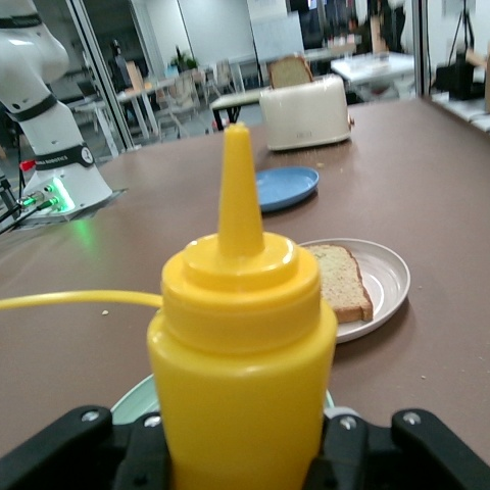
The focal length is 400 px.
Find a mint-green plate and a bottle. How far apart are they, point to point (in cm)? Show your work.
Mint-green plate: at (141, 400), depth ≈ 35.0 cm
Bottle: at (241, 336), depth ≈ 8.1 cm
Gap in the image plane ≈ 17.0 cm
Depth gap = 35.0 - 8.1 = 26.9 cm
Straight-line distance = √(gap in the image plane² + depth gap²) = √(17.0² + 26.9²) = 31.8 cm
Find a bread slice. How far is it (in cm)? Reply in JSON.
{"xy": [343, 290], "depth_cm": 43.5}
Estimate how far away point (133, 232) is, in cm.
77.3
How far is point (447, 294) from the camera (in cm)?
43.1
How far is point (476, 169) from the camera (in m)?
0.732
